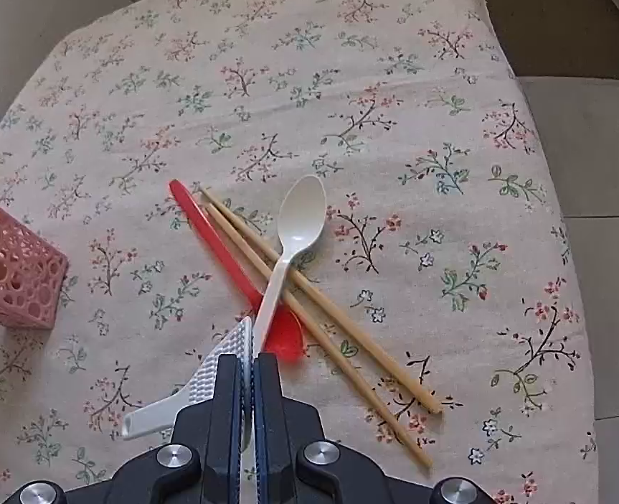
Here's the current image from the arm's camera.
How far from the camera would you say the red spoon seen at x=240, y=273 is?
29.2cm.
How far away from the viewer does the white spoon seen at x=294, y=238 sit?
29.6cm.
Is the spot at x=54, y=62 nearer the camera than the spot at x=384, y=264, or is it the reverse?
The spot at x=384, y=264.
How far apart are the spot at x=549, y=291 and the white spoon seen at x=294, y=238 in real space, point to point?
17.1cm.
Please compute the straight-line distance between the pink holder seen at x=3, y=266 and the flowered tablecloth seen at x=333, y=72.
32.0cm.
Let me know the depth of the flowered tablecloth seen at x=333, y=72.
37.4cm.
